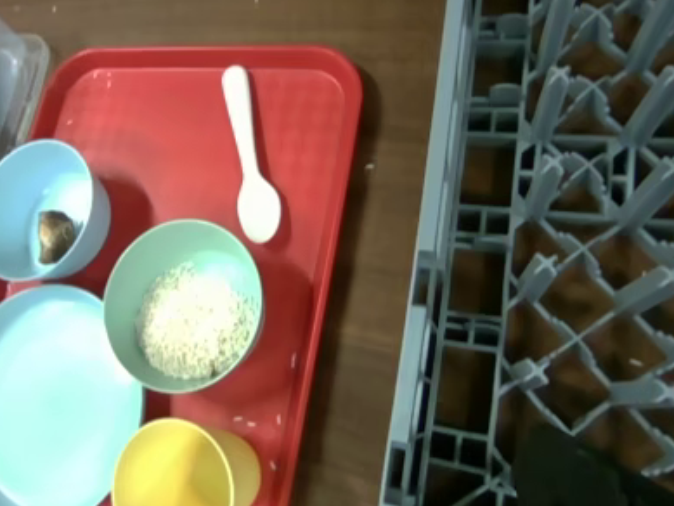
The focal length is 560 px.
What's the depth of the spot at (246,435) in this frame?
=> Approx. 38.5 centimeters
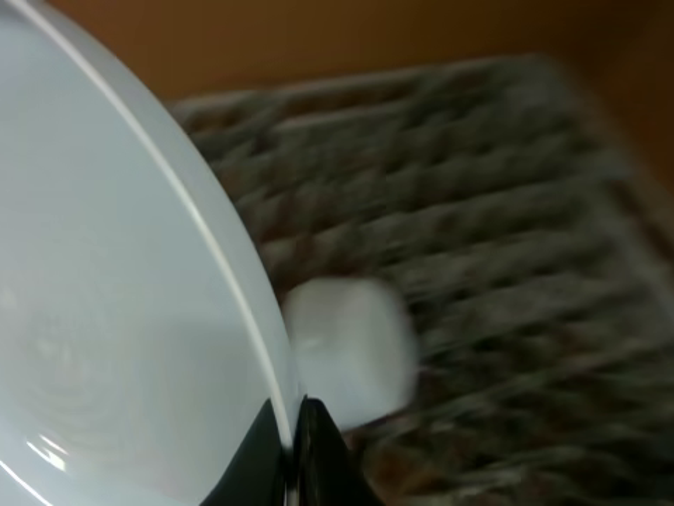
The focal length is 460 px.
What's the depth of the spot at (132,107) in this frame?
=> Approx. 7.1 centimeters
